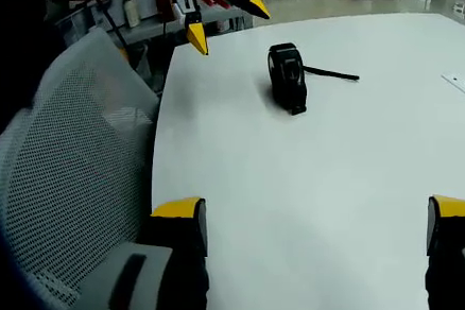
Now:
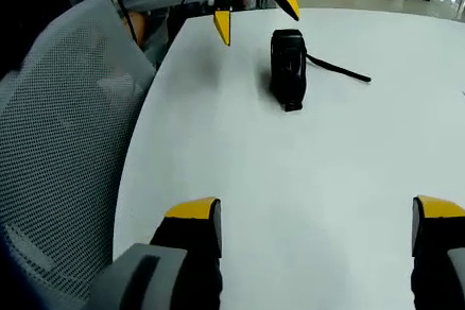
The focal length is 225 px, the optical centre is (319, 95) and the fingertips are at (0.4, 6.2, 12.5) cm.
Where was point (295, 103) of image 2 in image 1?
[300, 106]
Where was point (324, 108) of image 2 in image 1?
[324, 108]
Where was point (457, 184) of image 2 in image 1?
[452, 167]
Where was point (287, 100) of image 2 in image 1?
[292, 105]
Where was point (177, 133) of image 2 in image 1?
[197, 149]
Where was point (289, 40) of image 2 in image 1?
[286, 53]
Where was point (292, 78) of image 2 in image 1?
[294, 85]
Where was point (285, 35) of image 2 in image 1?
[281, 49]
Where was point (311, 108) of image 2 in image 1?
[312, 111]
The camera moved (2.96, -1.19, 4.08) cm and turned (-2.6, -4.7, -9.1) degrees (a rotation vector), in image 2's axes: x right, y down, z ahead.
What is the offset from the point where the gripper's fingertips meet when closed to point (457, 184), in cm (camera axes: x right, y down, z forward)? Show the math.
Same point in image 1: (452, 167)
Lens distortion: too large to triangulate
Depth ≈ 23.5 cm
Right of the camera ≈ 17.8 cm
Down from the camera ≈ 11.5 cm
Offset = (right, down, depth) − fingertips = (17.8, 11.5, 23.5) − (0.4, 6.2, 12.5) = (17.4, 5.3, 11.0) cm
Between the fingers? no
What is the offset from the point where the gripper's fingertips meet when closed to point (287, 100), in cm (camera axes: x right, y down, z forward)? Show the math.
Same point in image 1: (292, 105)
Lens distortion: small
Corrected for the turn = (292, 105) rotated by (2.6, 4.7, 9.1) degrees = (310, 92)
Shift in x = 310 − 287 = 23 px
Pixels from centre = 310 − 319 = -9 px
Depth = (focal length × move right − pixels from centre × move ahead) ÷ shift = (225 × 2.96 − (-9) × 4.08) ÷ 23 = (666 − (-36.72)) ÷ 23 = 702.72 ÷ 23 = 30.6 cm
Right of the camera = (x − centre x) × depth ÷ focal length = (287 − 319) × 30.6 ÷ 225 = -4.4 cm
Down from the camera = (y − centre y) × depth ÷ focal length = (100 − 95) × 30.6 ÷ 225 = 0.7 cm
Offset = (right, down, depth) − fingertips = (-4.4, 0.7, 30.6) − (0.4, 6.2, 12.5) = (-4.8, -5.5, 18.1) cm
Between the fingers? no
